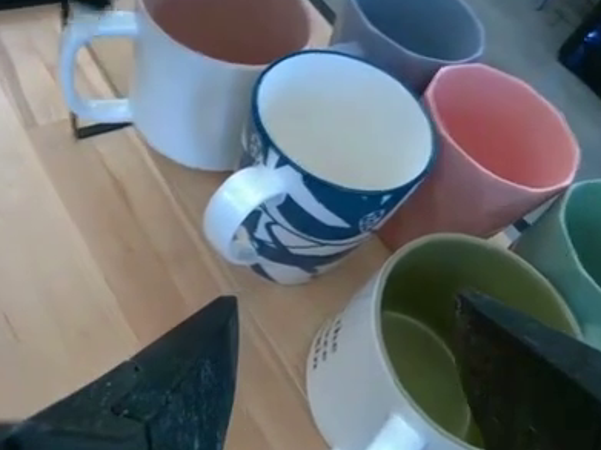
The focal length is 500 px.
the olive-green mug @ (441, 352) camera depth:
28 cm.
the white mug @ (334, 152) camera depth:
20 cm.
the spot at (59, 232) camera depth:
42 cm.
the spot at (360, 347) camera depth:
19 cm.
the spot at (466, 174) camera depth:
24 cm.
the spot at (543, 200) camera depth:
24 cm.
